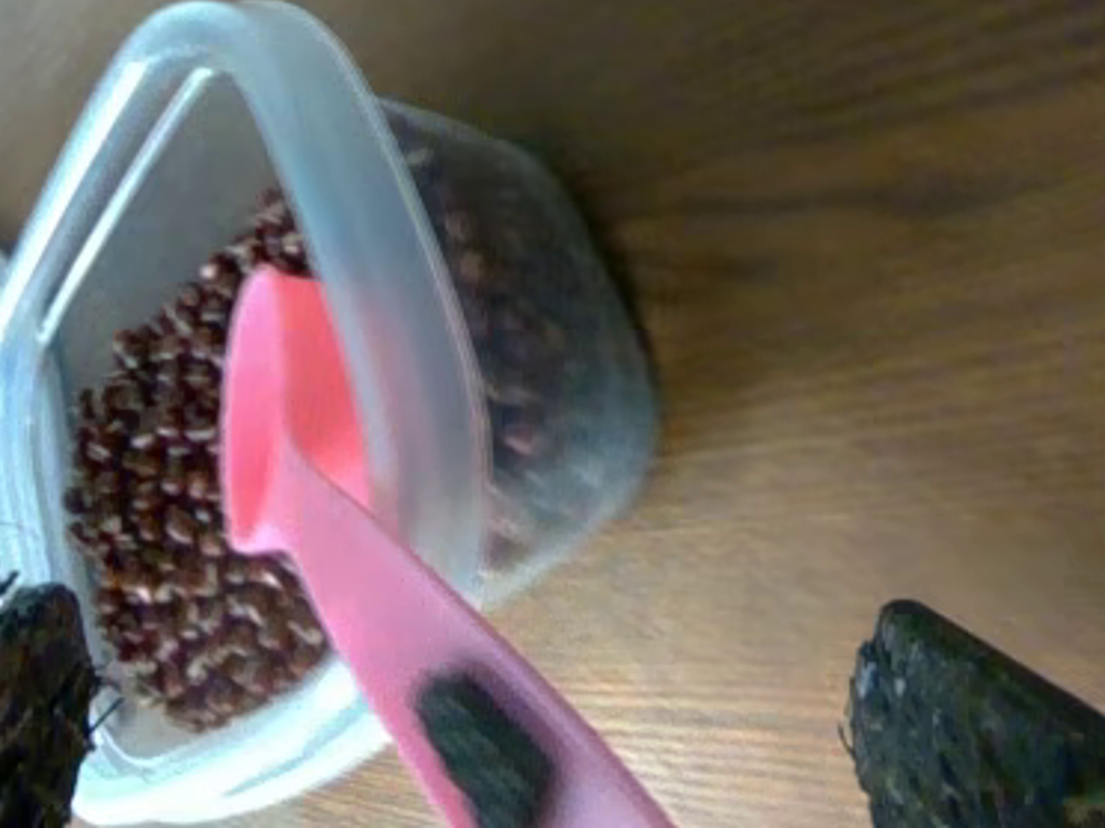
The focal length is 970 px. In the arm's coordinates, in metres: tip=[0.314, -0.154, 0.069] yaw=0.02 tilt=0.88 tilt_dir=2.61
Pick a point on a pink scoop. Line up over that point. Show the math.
Pink scoop: pixel (411, 633)
Spot straight below the gripper: (483, 646)
Gap right in the image: about -0.009 m
Gap up in the image: about -0.001 m
Image right, in the arm's axes = (cos(yaw), sin(yaw)) = (cos(0.02), sin(0.02)) = (1.000, 0.020)
Image up, in the arm's axes = (-sin(yaw), cos(yaw)) = (-0.020, 1.000)
Move = gap right * image right + gap up * image up = -0.009 * (1.000, 0.020) + (-0.001) * (-0.020, 1.000) = (-0.009, -0.001) m
Target = tip + move = (0.314, -0.154) + (-0.009, -0.001) = (0.305, -0.155) m
Length of the move = sqrt((-0.009)^2 + (-0.001)^2) = 0.009 m
Lined up to begin with (within 0.02 m)? 0.009 < 0.02, so yes
